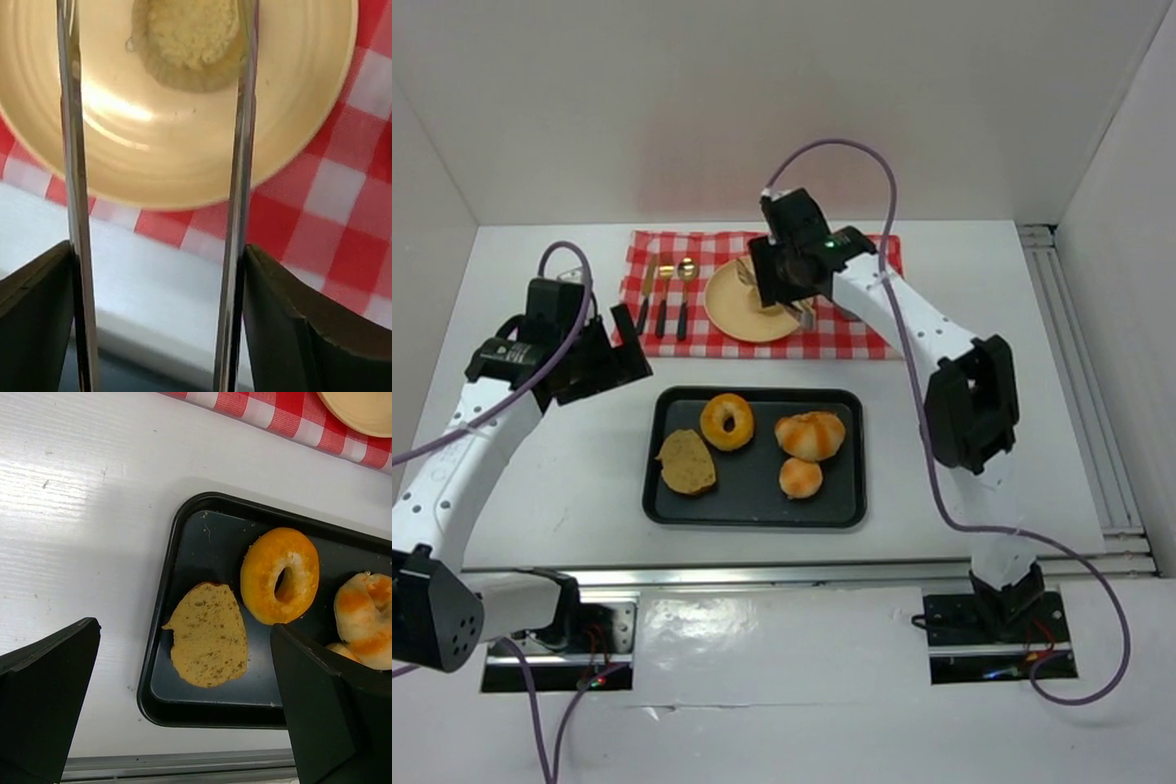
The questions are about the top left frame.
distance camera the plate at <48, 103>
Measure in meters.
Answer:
0.262m.
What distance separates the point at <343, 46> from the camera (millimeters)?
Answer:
241mm.
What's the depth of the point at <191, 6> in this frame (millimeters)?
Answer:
231mm.
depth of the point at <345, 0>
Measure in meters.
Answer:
0.238m.
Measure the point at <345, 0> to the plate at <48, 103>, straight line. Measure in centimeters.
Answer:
16.8cm.
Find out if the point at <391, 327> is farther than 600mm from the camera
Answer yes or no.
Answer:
No.
